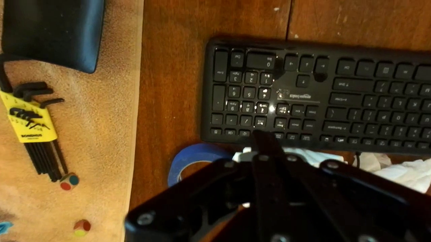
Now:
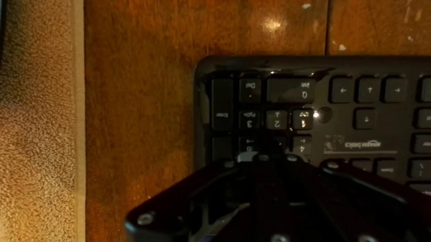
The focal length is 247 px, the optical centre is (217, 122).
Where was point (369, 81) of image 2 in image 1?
[307, 59]
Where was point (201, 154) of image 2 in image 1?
[207, 94]
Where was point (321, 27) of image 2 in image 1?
[284, 22]
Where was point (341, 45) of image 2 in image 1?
[296, 35]
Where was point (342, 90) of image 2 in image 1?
[290, 63]
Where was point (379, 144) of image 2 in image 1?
[310, 96]
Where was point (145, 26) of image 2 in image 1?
[179, 14]
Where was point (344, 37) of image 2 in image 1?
[298, 30]
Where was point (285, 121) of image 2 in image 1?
[255, 79]
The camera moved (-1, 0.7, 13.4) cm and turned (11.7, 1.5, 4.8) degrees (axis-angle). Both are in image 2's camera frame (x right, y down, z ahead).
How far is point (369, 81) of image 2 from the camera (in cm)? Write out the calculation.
Match in image 1: (307, 59)
Lens distortion: small
Corrected for the turn = (307, 59) rotated by (-11.7, -1.5, -4.8) degrees = (294, 104)
Disparity in x = 294 − 369 = -75 px
Pixels from centre = 294 − 217 = 77 px
Depth = (focal length × move right − pixels from centre × move ahead) ÷ disparity = (247 × (-1) − 77 × 13.4) ÷ (-75) = (-247 − 1031.8) ÷ (-75) = -1278.8 ÷ (-75) = 17.1 cm
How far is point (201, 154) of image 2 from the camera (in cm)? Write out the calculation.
Match in image 1: (207, 94)
Lens distortion: small
Corrected for the turn = (207, 94) rotated by (-11.7, -1.5, -4.8) degrees = (200, 146)
Disparity in y = 146 − 154 = -8 px, too small to triangulate
Depth ≈ 17.9 cm
